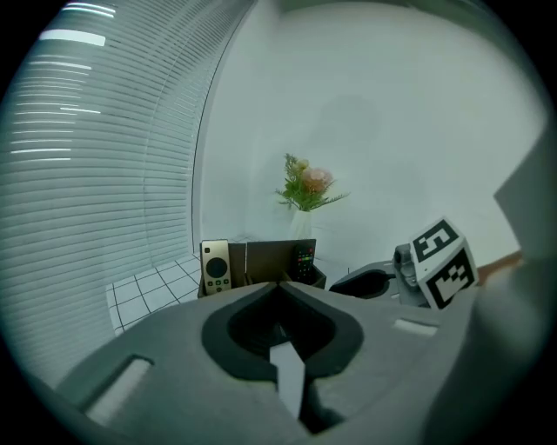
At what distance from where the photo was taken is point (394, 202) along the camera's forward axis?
0.39m

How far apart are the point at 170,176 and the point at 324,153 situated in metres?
0.56

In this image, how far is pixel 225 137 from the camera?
0.45 meters

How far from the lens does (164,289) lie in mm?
243

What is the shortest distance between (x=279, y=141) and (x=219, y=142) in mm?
268

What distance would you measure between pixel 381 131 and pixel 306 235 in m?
0.50

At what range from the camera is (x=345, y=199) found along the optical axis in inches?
18.63

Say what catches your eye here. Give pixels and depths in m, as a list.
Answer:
- white remote control [215,264]: 0.194 m

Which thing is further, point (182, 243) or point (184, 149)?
point (182, 243)

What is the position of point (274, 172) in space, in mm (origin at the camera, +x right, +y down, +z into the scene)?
(-18, -228, 587)

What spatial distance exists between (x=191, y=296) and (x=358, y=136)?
2.436 feet

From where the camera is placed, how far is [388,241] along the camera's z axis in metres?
0.42

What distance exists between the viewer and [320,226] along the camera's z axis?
53.1 cm

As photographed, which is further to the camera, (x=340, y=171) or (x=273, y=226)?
(x=273, y=226)

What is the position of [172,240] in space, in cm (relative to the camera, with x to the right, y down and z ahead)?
(-37.3, 6.7, 38.9)

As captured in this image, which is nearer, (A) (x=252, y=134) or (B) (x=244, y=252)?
(B) (x=244, y=252)

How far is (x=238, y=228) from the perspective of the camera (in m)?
0.65

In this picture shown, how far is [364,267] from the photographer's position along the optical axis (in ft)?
0.65
